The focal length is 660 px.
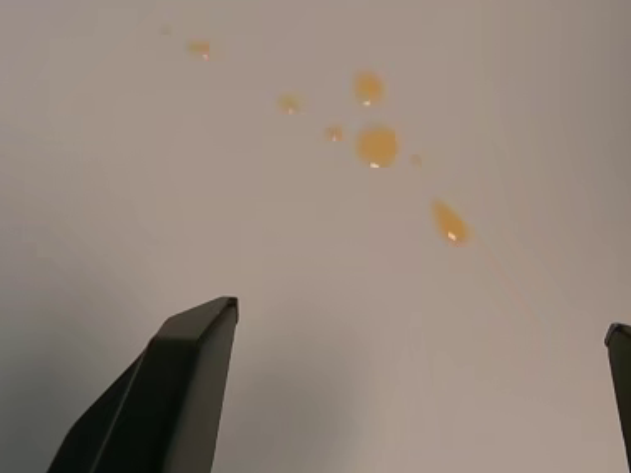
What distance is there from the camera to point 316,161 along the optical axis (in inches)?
9.69

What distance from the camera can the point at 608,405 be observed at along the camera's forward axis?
236mm

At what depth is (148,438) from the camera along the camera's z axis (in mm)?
81

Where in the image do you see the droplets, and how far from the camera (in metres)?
(377, 148), 0.252 metres

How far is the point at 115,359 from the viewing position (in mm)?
203

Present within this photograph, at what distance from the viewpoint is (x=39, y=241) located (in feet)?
0.699
